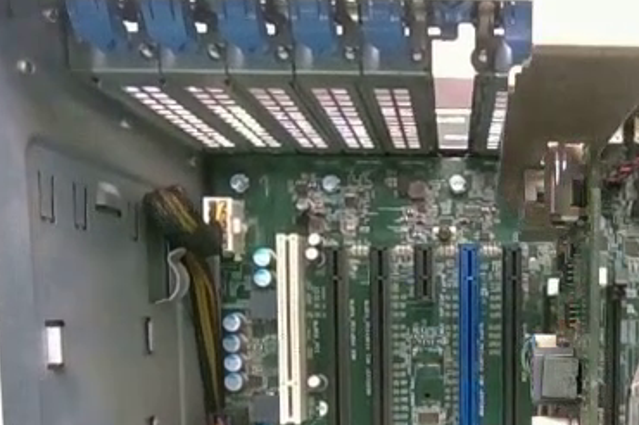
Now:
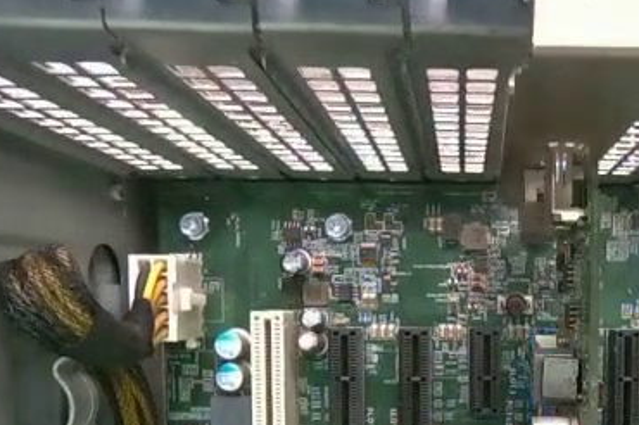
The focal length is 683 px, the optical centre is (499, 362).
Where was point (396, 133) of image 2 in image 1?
[364, 123]
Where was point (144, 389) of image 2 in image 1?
[211, 281]
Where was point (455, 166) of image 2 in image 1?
[402, 144]
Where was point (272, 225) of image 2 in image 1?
[288, 183]
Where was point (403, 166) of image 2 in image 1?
[370, 144]
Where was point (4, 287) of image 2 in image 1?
[152, 204]
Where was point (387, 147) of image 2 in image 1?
[360, 132]
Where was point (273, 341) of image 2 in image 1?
[291, 253]
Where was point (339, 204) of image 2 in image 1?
[331, 169]
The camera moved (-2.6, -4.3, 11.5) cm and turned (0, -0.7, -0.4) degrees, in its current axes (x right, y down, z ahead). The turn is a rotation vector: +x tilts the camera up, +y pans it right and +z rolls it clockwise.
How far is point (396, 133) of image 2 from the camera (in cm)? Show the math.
Match in image 1: (364, 123)
Lens distortion: small
Corrected for the turn = (364, 123) rotated by (0, 0.7, 0.4) degrees = (374, 123)
Shift in x = 374 − 396 = -22 px
Pixels from centre = 374 − 499 = -125 px
Depth = (focal length × move right − pixels from centre × move ahead) / shift = (683 × (-2.6) − (-125) × 11.5) / (-22) = (-1775.8 − (-1437.5)) / (-22) = -338.3 / (-22) = 15.4 cm
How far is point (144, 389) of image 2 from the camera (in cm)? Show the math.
Match in image 1: (211, 281)
Lens distortion: small
Corrected for the turn = (211, 281) rotated by (0, 0.7, 0.4) degrees = (221, 279)
Shift in y = 279 − 389 = -110 px
Pixels from centre = 279 − 362 = -83 px
Depth = (focal length × move down − pixels from centre × move ahead) / shift = (683 × (-4.3) − (-83) × 11.5) / (-110) = (-2936.9 − (-954.5)) / (-110) = -1982.4 / (-110) = 18.0 cm
